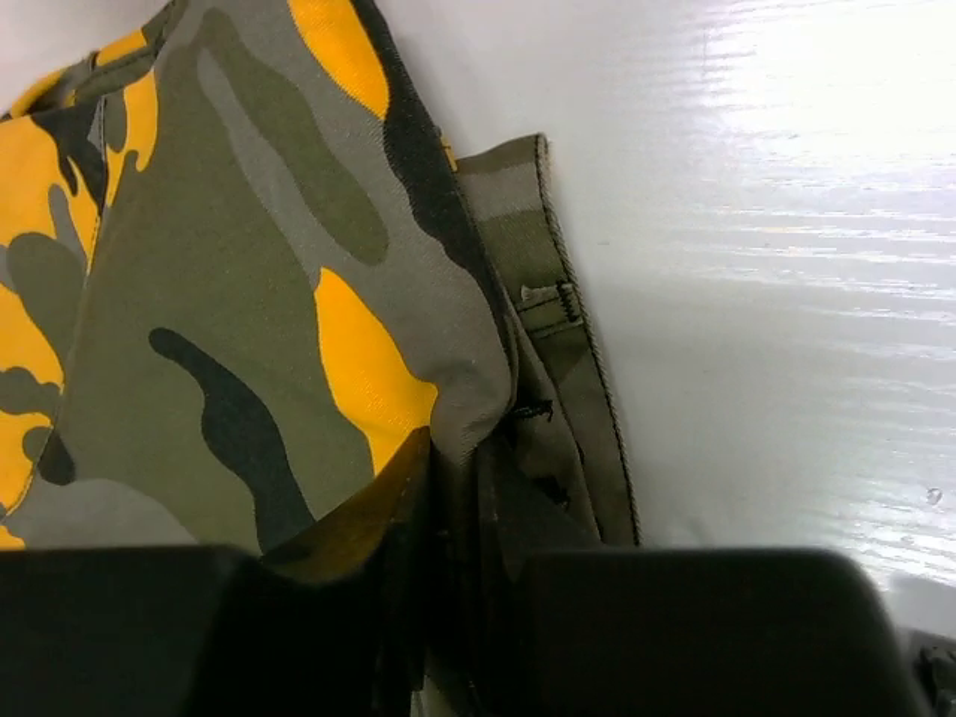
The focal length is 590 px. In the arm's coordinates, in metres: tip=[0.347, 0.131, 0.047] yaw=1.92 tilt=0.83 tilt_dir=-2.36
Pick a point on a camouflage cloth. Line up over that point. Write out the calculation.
Camouflage cloth: at (254, 290)
Spot straight below the gripper: (495, 419)
Offset right in the image ≈ -0.062 m
Offset up in the image ≈ 0.037 m
Image right, in the arm's axes = (cos(yaw), sin(yaw)) = (cos(1.92), sin(1.92)) = (-0.342, 0.940)
Image up, in the arm's axes = (-sin(yaw), cos(yaw)) = (-0.940, -0.342)
Move = offset right × image right + offset up × image up = -0.062 × (-0.342, 0.940) + 0.037 × (-0.940, -0.342) = (-0.014, -0.071) m
New position = tip + move = (0.347, 0.131) + (-0.014, -0.071) = (0.333, 0.060) m
Length of the move = √((-0.014)² + (-0.071)²) = 0.072 m
Lined up before moving (within 0.02 m)? 0.072 ≥ 0.02, so no
